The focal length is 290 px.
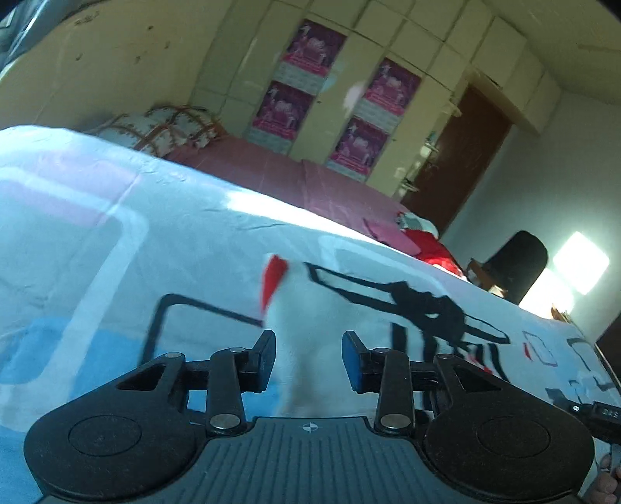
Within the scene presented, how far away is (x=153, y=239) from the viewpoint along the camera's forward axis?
0.207m

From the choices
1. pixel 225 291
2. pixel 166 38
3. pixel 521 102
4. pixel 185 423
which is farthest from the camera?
pixel 521 102

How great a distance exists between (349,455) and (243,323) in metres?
0.146

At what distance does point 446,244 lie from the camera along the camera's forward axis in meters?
3.579

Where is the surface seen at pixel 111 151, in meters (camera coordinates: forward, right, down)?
(0.289, -0.262, -0.153)

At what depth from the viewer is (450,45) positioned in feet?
5.959

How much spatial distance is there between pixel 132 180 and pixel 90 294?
0.564ft

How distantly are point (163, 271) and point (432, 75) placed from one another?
9.060ft

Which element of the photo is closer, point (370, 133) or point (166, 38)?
point (166, 38)

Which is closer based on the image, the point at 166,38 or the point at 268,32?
the point at 166,38

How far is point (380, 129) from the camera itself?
2.314m

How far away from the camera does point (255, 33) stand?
1719mm

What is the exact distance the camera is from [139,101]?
110.3 centimetres

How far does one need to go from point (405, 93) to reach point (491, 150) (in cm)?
161.5

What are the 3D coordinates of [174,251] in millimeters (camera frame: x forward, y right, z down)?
(209, -108, -13)

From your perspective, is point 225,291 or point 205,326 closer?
point 205,326

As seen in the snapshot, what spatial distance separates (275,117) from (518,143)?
2.836 m

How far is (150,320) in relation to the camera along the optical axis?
0.496 ft

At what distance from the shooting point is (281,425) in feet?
0.207

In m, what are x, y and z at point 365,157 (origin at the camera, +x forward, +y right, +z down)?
(2.452, 0.465, -0.993)

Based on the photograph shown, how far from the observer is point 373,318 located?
0.269 m

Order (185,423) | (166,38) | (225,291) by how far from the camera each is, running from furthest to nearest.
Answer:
(166,38) > (225,291) > (185,423)

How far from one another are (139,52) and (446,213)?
3562 millimetres
